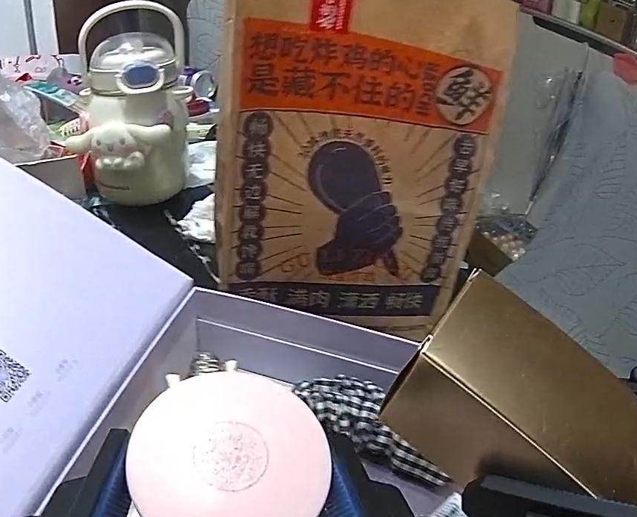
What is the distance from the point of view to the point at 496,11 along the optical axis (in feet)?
0.654

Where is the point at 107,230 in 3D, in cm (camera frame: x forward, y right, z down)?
(23.8, -11.7, -1.8)

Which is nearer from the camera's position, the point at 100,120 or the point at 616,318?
the point at 100,120

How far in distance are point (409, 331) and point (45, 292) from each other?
230 millimetres

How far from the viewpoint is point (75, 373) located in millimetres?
175

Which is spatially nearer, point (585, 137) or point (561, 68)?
point (585, 137)

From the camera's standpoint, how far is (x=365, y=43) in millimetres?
205

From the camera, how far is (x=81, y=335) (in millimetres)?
188

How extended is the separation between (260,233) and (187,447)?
0.166 meters

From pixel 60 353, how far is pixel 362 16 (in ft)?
0.687

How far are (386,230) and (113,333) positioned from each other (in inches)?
6.24

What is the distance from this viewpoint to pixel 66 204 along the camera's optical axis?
234mm

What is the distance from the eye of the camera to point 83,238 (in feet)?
0.737

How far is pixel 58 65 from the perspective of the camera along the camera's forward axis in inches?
25.49

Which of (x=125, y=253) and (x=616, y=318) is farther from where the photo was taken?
(x=616, y=318)

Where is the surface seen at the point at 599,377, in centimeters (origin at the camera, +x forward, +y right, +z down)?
(11.9, 8.9, 3.2)

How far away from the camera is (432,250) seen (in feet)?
0.902

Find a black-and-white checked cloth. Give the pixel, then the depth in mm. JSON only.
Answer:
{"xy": [346, 408], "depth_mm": 216}

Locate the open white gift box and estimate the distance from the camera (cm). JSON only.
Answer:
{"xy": [286, 341], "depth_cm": 25.4}
